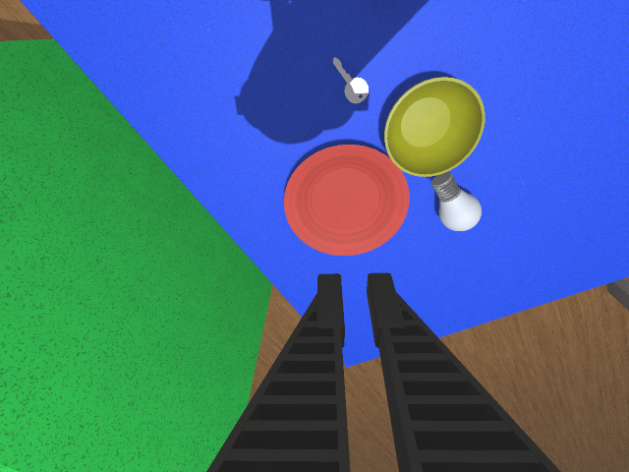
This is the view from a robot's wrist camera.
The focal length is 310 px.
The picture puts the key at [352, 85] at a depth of 340 mm.
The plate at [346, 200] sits 417 mm from the camera.
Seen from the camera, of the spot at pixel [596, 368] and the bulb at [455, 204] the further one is the spot at pixel [596, 368].
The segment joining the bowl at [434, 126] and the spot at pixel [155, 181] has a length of 663 mm.
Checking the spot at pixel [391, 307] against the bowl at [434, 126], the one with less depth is the spot at pixel [391, 307].
